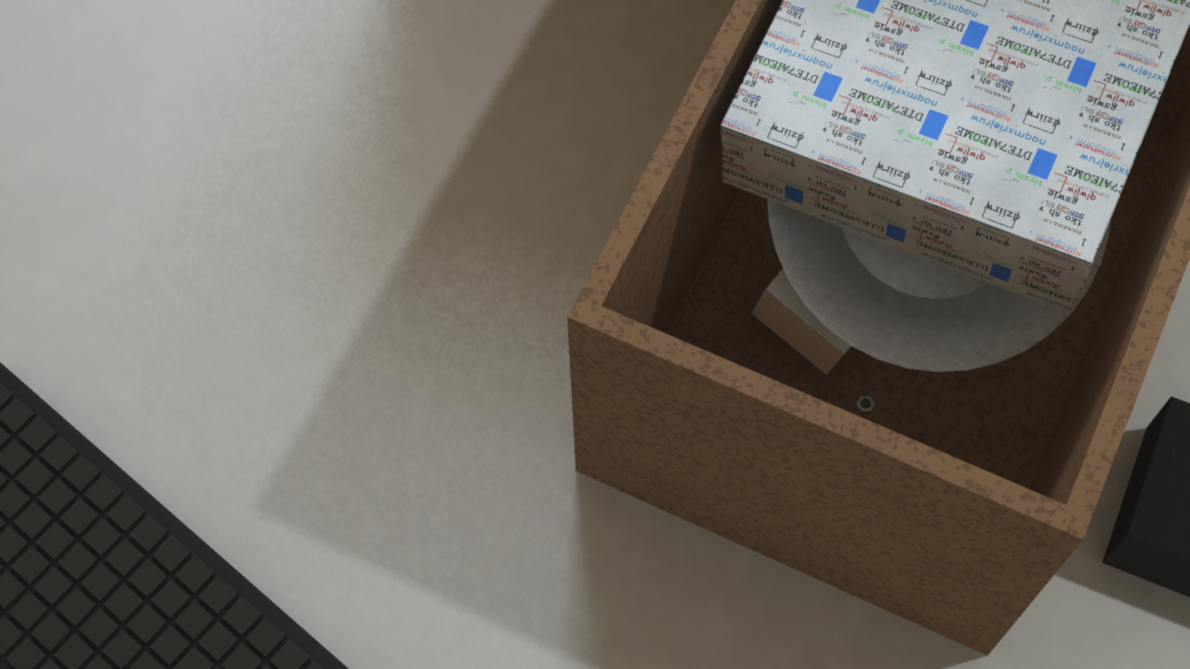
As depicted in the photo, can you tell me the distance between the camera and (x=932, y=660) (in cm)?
99.0

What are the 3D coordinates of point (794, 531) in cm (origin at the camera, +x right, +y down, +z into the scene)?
(10.9, 10.8, 95.7)

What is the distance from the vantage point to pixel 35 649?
0.98m

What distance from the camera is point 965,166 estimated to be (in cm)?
86.7

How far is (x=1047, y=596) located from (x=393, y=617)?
377 millimetres

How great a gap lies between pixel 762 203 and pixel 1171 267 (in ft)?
1.04

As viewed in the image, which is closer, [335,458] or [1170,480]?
[1170,480]

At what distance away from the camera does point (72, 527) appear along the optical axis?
100.9cm

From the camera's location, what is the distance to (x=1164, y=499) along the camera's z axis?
97.3 centimetres

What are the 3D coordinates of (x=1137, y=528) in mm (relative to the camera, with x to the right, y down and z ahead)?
(301, 107, 967)

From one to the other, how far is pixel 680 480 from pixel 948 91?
0.845ft

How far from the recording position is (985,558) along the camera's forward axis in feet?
2.83

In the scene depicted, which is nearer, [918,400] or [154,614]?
[154,614]

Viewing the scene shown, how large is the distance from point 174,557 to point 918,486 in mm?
436

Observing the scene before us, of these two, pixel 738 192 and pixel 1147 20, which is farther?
pixel 738 192

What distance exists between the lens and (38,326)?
3.544ft

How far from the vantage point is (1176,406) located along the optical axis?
1.00 m

